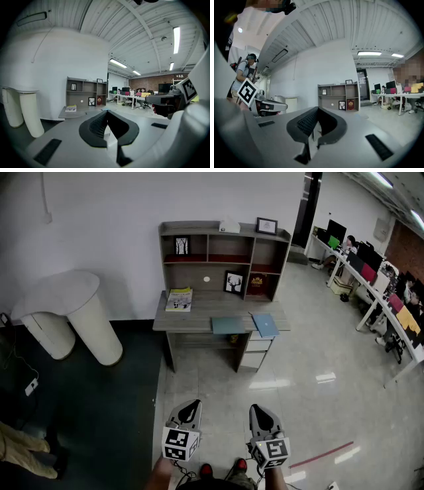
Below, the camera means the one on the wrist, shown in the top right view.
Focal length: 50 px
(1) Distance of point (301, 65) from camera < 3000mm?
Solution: yes
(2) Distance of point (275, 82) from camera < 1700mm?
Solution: no
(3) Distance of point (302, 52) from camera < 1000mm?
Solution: no
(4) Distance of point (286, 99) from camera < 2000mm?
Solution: yes
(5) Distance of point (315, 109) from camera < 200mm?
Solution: yes
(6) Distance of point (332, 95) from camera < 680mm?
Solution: no
